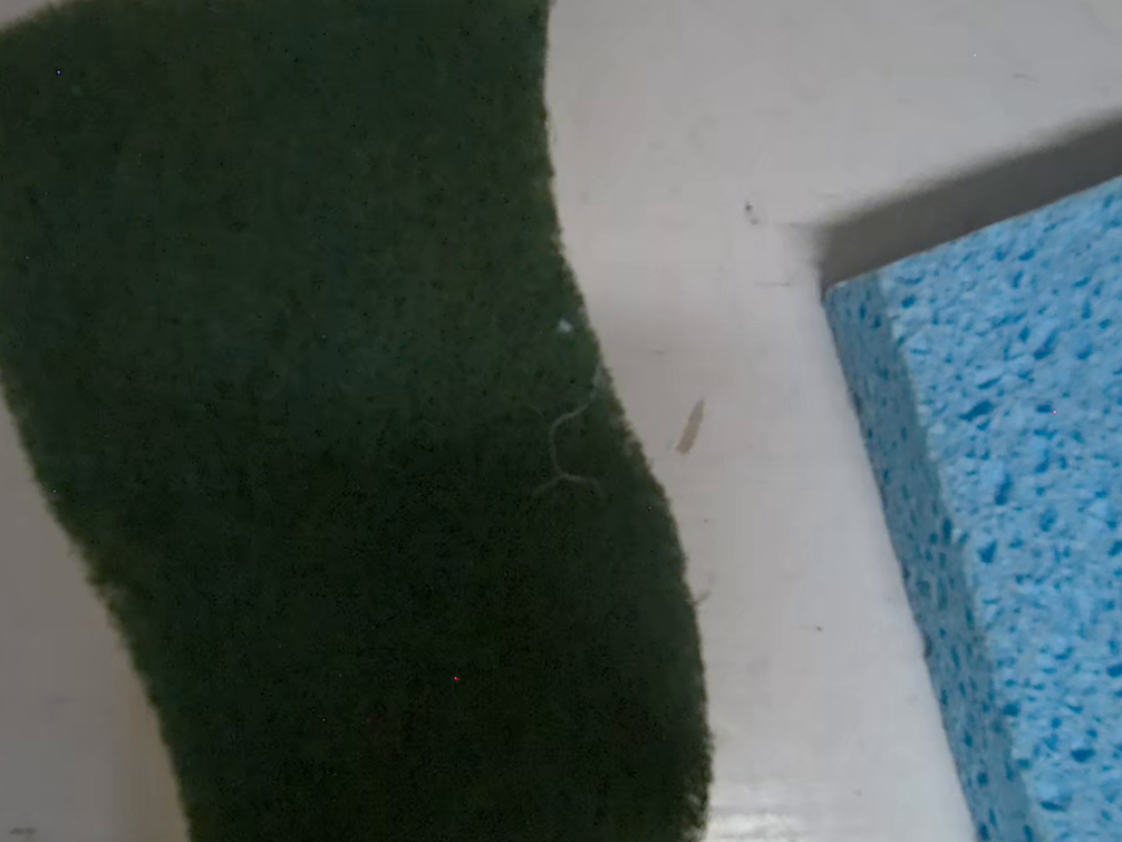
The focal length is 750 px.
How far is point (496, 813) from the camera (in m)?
0.091
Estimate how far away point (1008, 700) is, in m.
0.112
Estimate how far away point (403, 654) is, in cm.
8.8
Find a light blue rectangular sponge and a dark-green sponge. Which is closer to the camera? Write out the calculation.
Light blue rectangular sponge: pixel (1111, 385), depth ≈ 11.1 cm
Dark-green sponge: pixel (360, 505), depth ≈ 8.6 cm
Compare the depths: 8.6 < 11.1
Closer to the camera: dark-green sponge
